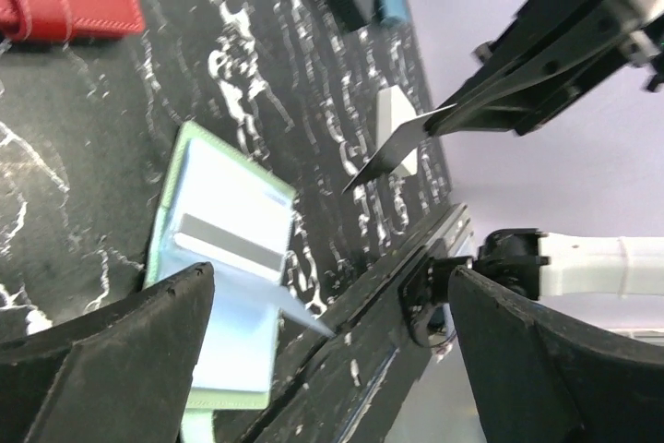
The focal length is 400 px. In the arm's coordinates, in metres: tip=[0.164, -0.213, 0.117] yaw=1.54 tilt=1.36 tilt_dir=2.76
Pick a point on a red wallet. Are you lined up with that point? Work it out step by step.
Red wallet: at (37, 20)
Where the gripper would land if lowered straight down: (147, 290)
Gap right in the picture ~ -0.078 m
Gap up in the picture ~ 0.101 m
Picture right, in the arm's axes = (cos(yaw), sin(yaw)) = (cos(1.54), sin(1.54)) = (0.031, 1.000)
Picture up, in the arm's axes = (-sin(yaw), cos(yaw)) = (-1.000, 0.031)
Move = gap right * picture right + gap up * picture up = -0.078 * (0.031, 1.000) + 0.101 * (-1.000, 0.031) = (-0.103, -0.075) m
Target = tip + move = (0.164, -0.213) + (-0.103, -0.075) = (0.061, -0.288) m
Distance to move = sqrt((-0.103)**2 + (-0.075)**2) = 0.127 m
Lined up (within 0.02 m)? 0.127 >= 0.02, so no
